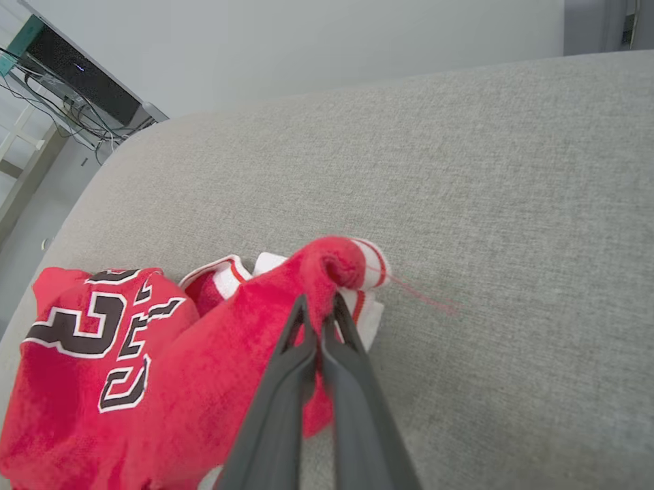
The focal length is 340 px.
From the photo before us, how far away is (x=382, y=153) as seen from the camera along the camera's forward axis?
0.744 ft

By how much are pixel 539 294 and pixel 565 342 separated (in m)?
0.021

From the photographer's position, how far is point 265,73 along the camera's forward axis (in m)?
0.639

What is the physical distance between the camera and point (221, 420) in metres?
0.118

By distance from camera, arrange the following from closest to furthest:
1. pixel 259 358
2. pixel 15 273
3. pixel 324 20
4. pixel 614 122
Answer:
1. pixel 259 358
2. pixel 614 122
3. pixel 324 20
4. pixel 15 273

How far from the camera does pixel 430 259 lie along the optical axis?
0.556 ft

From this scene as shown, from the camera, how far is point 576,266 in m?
0.140

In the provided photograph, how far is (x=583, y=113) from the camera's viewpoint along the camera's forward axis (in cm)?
17.6

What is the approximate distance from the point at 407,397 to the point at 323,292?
0.080 m

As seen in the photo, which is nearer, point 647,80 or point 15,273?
point 647,80

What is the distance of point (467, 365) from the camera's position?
13.9cm

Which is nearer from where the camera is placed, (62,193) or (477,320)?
(477,320)

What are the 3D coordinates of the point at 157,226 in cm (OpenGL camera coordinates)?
(-15.9, 1.7, -30.8)

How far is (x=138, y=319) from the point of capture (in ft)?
0.581

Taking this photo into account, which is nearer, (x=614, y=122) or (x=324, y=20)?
(x=614, y=122)

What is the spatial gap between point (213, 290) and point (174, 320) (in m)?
0.037

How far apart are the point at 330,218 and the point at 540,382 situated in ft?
0.445

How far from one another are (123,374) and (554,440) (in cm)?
18.7

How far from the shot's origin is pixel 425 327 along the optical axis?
0.504 ft

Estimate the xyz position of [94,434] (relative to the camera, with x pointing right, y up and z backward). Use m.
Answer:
(-0.114, -0.093, -0.157)

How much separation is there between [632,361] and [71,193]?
199.6 centimetres

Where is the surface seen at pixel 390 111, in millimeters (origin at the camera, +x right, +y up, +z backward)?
(47, 98, -247)

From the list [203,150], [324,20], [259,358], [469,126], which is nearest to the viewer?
[259,358]
